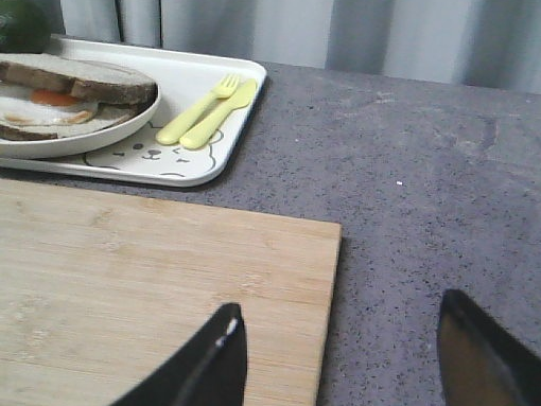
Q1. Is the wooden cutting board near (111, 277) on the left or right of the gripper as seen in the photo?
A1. left

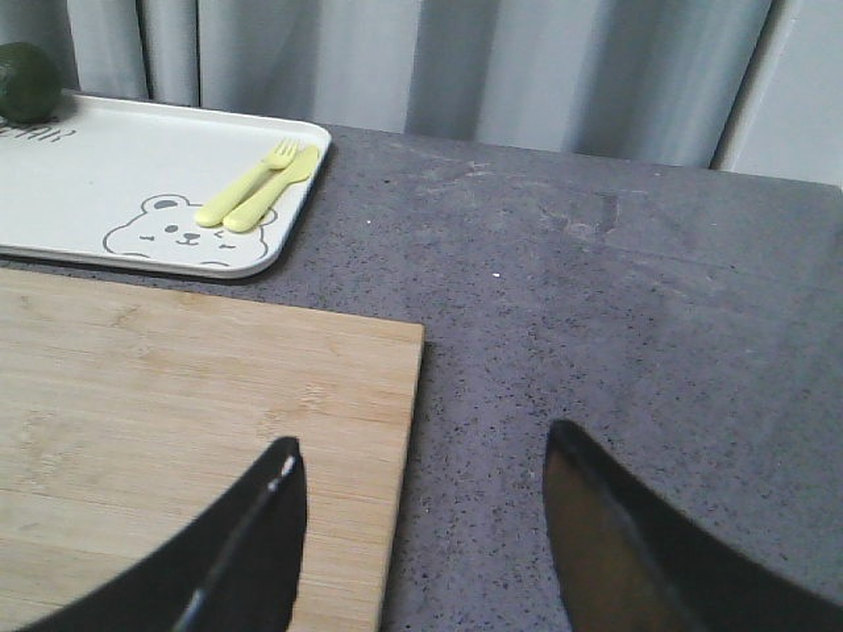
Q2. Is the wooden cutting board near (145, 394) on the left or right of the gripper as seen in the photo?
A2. left

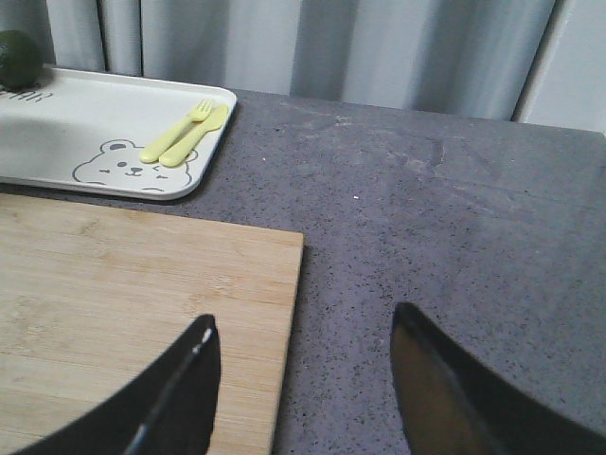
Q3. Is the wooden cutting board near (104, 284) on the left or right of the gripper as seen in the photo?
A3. left

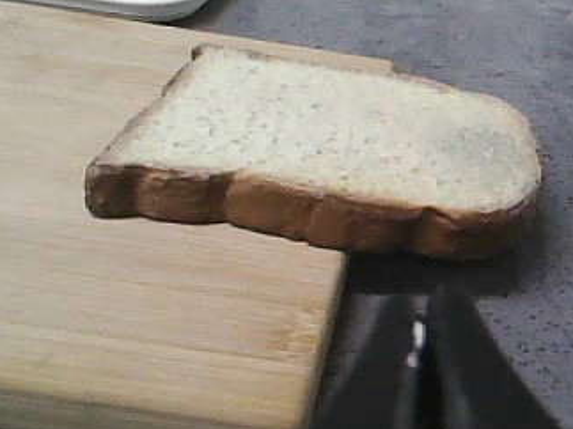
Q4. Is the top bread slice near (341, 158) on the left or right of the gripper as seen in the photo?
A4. left

